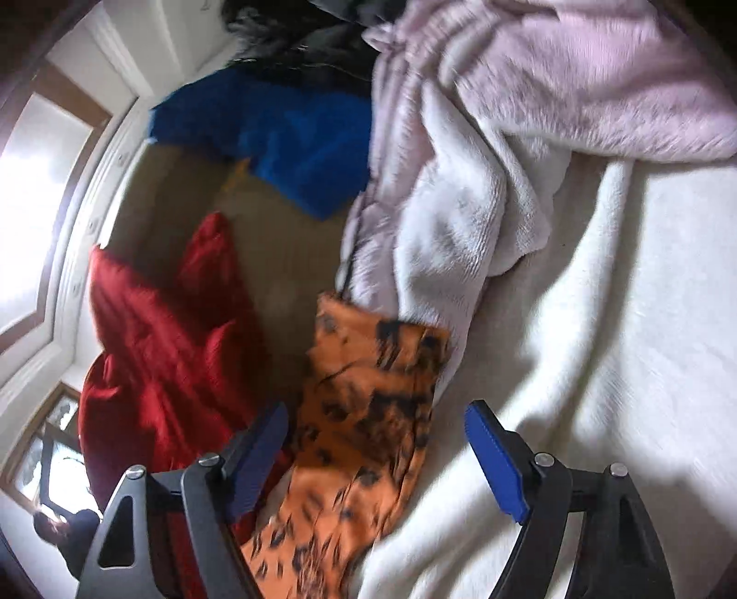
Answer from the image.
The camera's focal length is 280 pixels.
<question>Under 60 millimeters from the camera, point (426, 565)?</question>
<answer>No.</answer>
<question>Tell me which of point (234, 334) and the white bedding at (599, 369) sits nearer to the lens. Answer in a sentence.</question>
<answer>The nearer to the camera, of point (234, 334) and the white bedding at (599, 369), is the white bedding at (599, 369).</answer>
<question>is point (152, 217) behind point (306, 218) depth-wise</question>
<answer>Yes.</answer>
<question>Depth to point (289, 326), please. No need to be exact. Answer in a sentence.</question>
<answer>The z-distance from the camera to point (289, 326) is 210 millimeters.</answer>
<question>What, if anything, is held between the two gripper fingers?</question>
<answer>The gripper is open and does not appear to be holding anything.</answer>
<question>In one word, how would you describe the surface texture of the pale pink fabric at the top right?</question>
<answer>Fluffy</answer>
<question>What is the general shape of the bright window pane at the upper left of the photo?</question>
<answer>Roughly rectangular</answer>
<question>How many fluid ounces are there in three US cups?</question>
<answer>Three US cups contain 24 US fluid ounces.</answer>
